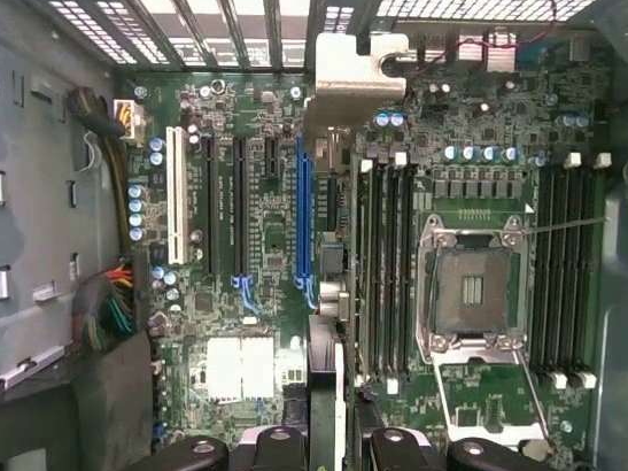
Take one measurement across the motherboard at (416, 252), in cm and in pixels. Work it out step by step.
Physical size ≈ 31.6 cm
Opposite edges: (134, 246), (598, 257)
Size in pixels = √((598 - 134)² + (257 - 246)²) = 464 px
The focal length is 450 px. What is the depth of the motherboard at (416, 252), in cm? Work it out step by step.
Distance = focal length · physical size / size in pixels = 450 · 31.6 / 464 = 30.6 cm
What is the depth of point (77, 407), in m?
0.193
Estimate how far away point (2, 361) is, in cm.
18.1
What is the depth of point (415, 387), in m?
0.315
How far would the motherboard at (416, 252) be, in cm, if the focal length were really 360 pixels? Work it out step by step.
Distance = focal length · physical size / size in pixels = 360 · 31.6 / 464 = 24.5 cm
